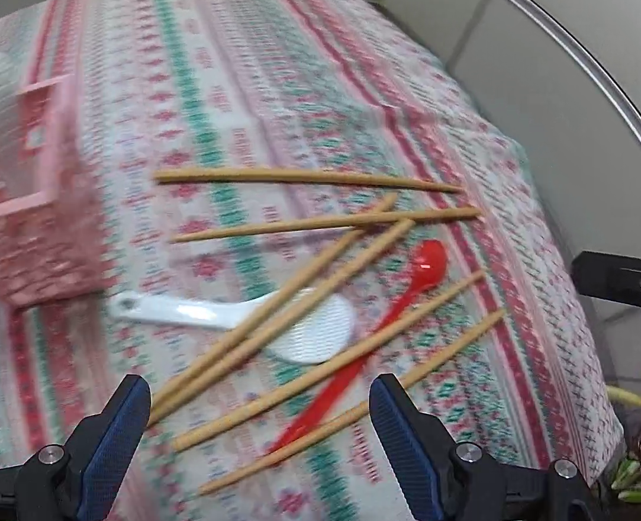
[request] The spot at pixel [398, 288] is less than 0.1 m from camera, true? Yes or no?
[reply] No
[request] Is it the case that the spot at pixel [311, 454] lies farther from the camera than the spot at pixel [484, 420]? Yes or no?
[reply] No
[request] By how much does the camera's distance to the spot at pixel [557, 302] exceed its distance to the spot at pixel [342, 341]?
[reply] 0.075 m
[request] What's the depth to the spot at pixel [9, 28]?
[reply] 0.277 m
[request] For the log: distance between the spot at pixel [9, 28] and the spot at pixel [184, 134]?
[reply] 0.385 m
